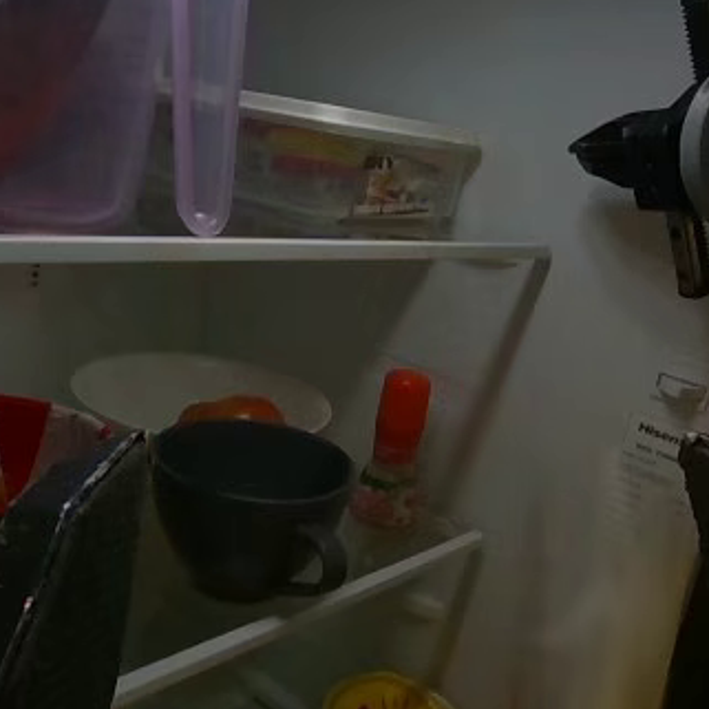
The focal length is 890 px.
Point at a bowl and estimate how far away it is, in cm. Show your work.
Pixel: (144, 392)
Opposite edges: (73, 390), (321, 393)
Apparent span = sqrt((321 - 73)^2 + (393 - 390)^2) = 248 px
Actual span: about 15.1 cm
Depth = focal length * actual span / apparent span = 890 * 15.1 / 248 = 54.2 cm
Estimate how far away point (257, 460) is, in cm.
45.3
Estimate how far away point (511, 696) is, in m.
0.520
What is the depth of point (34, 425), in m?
0.428
